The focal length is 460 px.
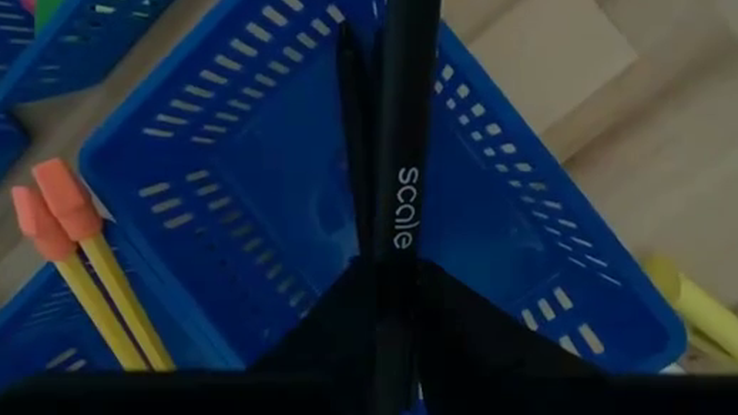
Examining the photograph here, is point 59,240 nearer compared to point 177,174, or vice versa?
point 59,240

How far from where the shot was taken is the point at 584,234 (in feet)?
0.410

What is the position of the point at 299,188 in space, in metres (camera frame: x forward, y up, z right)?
(0.188, 0.008, -0.028)

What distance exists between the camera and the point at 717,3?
6.12 inches

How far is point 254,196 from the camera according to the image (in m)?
0.191

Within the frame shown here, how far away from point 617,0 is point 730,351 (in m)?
0.132

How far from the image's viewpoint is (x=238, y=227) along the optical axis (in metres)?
0.187

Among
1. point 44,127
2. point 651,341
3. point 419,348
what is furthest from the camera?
point 44,127

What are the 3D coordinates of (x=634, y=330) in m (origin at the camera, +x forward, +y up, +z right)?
(0.131, -0.034, 0.074)

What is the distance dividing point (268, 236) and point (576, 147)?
125mm

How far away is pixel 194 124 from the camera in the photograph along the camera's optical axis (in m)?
0.163

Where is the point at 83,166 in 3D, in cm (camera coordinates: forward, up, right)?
(13.7, 1.3, -8.7)

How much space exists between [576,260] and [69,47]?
0.619 feet

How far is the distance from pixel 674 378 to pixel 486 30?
6.08 inches

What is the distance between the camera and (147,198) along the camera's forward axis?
0.154m

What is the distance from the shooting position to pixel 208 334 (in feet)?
0.480

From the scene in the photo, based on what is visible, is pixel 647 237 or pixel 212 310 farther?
pixel 647 237

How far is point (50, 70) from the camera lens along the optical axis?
0.156 meters

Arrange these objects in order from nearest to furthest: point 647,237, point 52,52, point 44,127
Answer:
point 52,52 < point 647,237 < point 44,127

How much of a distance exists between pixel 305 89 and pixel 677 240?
0.150 meters

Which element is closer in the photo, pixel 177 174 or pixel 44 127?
pixel 177 174

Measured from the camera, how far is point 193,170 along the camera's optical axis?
7.02 inches

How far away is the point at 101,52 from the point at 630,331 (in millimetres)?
206
